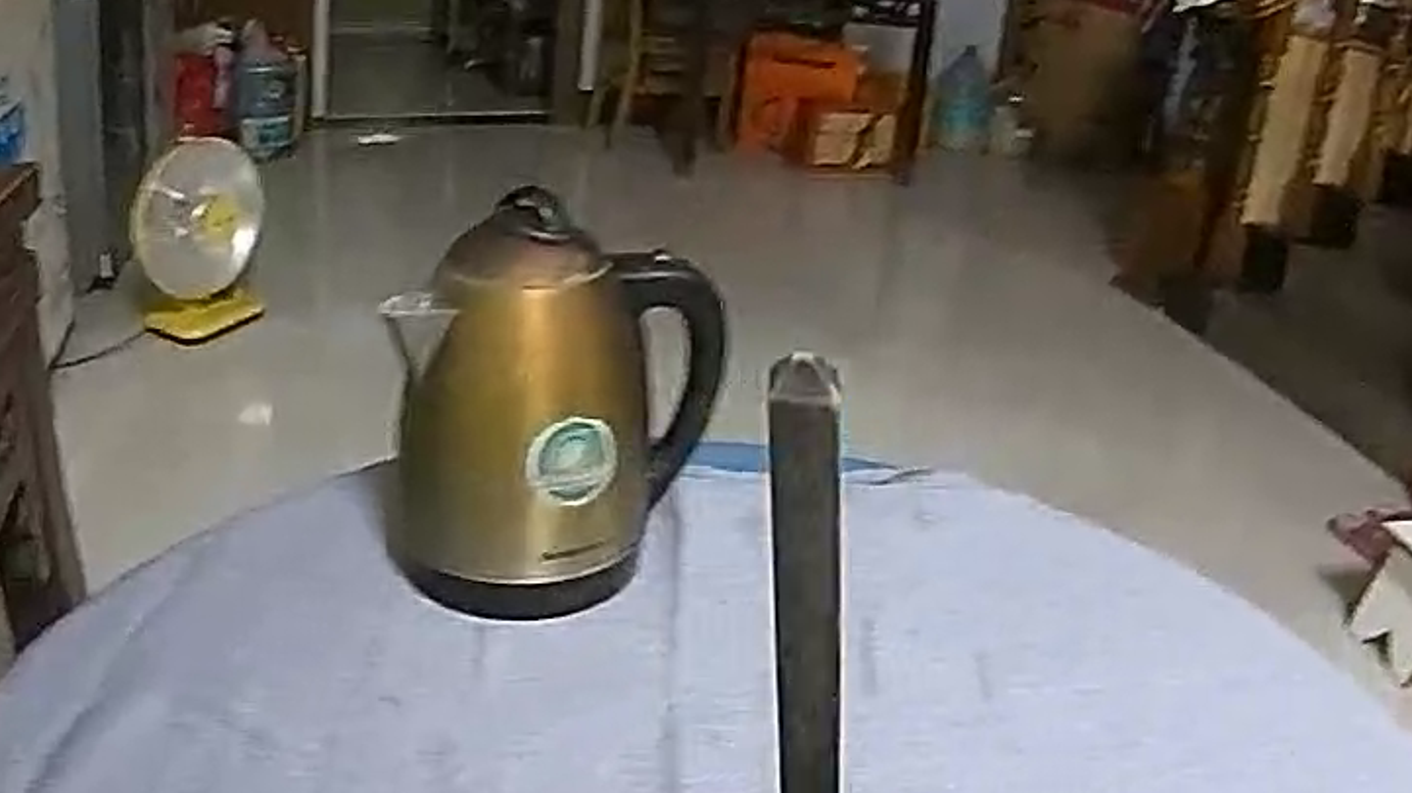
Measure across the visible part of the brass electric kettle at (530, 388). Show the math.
True size ≈ 22.3 cm
Edge pixels: (429, 593), (601, 248)
Apparent size = √((601 − 429)² + (593 − 248)²) = 385 px
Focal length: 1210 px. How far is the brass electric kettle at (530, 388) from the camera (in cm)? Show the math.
Depth = focal length × true size / apparent size = 1210 × 22.3 / 385 = 70.1 cm
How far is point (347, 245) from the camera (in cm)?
299.8
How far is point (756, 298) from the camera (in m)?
2.96
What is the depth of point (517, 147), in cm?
406.7
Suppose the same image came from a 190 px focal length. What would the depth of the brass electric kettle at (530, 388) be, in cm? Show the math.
Depth = focal length × true size / apparent size = 190 × 22.3 / 385 = 11.0 cm
